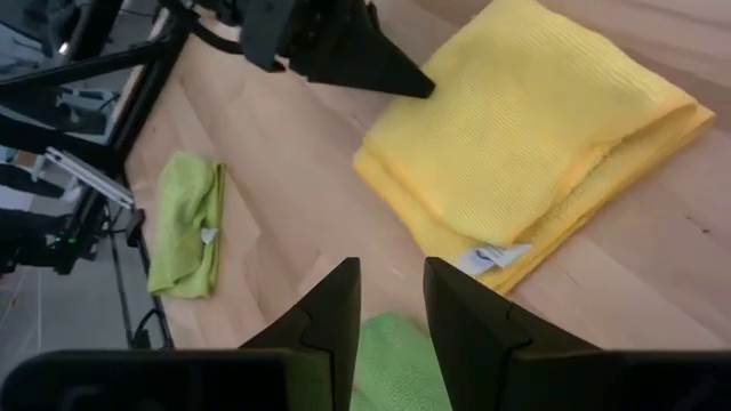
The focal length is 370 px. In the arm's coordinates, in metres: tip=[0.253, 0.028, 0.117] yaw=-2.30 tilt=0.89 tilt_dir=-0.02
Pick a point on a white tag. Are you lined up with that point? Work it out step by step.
White tag: pixel (491, 257)
Where the gripper would land if lowered vertically: (529, 289)
Error right in the image ≈ -0.015 m
Error up in the image ≈ 0.019 m
Image right, in the arm's axes = (cos(yaw), sin(yaw)) = (cos(-2.30), sin(-2.30)) = (-0.666, -0.746)
Image up, in the arm's axes = (-sin(yaw), cos(yaw)) = (0.746, -0.666)
Move = error right × image right + error up × image up = -0.015 × (-0.666, -0.746) + 0.019 × (0.746, -0.666) = (0.024, -0.001) m
Goal = tip + move = (0.253, 0.028) + (0.024, -0.001) = (0.277, 0.027) m
Length of the move = √(0.024² + (-0.001)²) = 0.024 m
Lined up (within 0.02 m)? 0.024 ≥ 0.02, so no
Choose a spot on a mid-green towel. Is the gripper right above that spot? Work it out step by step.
Mid-green towel: pixel (393, 354)
Where the gripper would land if lowered vertically: (529, 289)
Error right in the image ≈ -0.077 m
Error up in the image ≈ -0.038 m
Image right, in the arm's axes = (cos(yaw), sin(yaw)) = (cos(-2.30), sin(-2.30)) = (-0.666, -0.746)
Image up, in the arm's axes = (-sin(yaw), cos(yaw)) = (0.746, -0.666)
Move = error right × image right + error up × image up = -0.077 × (-0.666, -0.746) + (-0.038) × (0.746, -0.666) = (0.023, 0.083) m
Goal = tip + move = (0.253, 0.028) + (0.023, 0.083) = (0.276, 0.111) m
Length of the move = √(0.023² + 0.083²) = 0.086 m
Lined up (within 0.02 m)? 0.086 ≥ 0.02, so no
